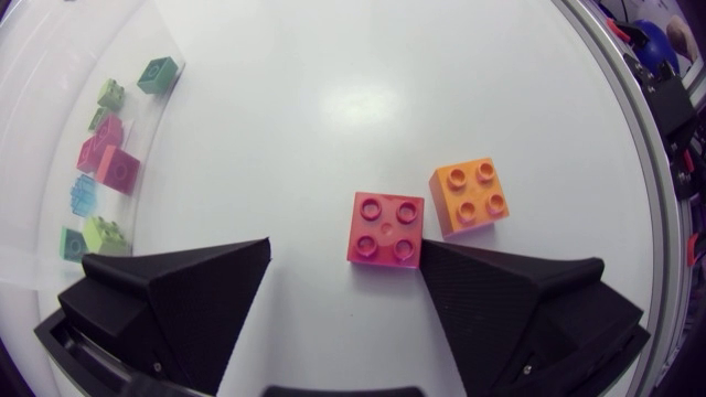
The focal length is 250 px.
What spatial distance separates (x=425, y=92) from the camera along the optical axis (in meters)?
0.15

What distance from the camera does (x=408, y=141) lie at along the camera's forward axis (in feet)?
0.46

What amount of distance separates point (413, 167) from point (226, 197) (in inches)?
4.39

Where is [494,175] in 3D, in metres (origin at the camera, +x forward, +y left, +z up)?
(0.107, -0.075, 0.002)

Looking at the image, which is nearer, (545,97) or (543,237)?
(543,237)

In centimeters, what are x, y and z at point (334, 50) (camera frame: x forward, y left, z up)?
(17.3, 0.6, 9.9)

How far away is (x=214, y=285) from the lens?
0.209 feet

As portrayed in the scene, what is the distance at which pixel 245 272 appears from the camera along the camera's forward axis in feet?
0.28

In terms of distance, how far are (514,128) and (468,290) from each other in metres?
0.12

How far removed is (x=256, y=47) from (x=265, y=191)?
135mm

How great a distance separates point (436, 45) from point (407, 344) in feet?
0.66

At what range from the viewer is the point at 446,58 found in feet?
0.52

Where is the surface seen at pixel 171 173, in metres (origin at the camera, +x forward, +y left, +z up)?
(0.155, 0.128, 0.005)

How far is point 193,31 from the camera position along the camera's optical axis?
0.743 feet

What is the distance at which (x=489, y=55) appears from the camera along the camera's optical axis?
0.512 feet

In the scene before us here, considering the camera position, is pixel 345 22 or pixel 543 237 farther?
pixel 345 22

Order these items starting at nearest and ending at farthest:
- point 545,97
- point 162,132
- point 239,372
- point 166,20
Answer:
point 239,372, point 545,97, point 162,132, point 166,20

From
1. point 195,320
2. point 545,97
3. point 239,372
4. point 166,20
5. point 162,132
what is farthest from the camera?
point 166,20

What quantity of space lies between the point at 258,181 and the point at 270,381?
0.12m

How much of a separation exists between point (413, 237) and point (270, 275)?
7.6cm

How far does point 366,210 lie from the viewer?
0.359 ft

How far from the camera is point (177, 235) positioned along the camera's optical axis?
0.452 feet

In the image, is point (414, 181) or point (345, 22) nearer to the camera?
point (414, 181)
